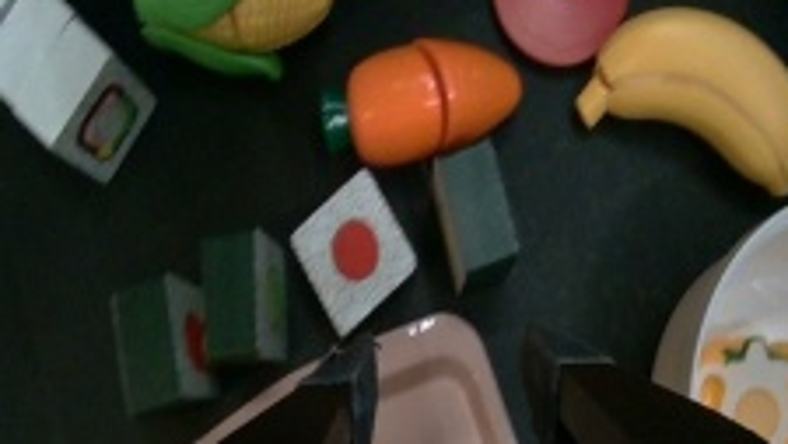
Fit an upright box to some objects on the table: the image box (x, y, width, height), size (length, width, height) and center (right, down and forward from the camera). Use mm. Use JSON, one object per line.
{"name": "orange toy carrot", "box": [322, 38, 200, 130], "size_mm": [79, 33, 31], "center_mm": [12, -25, 234]}

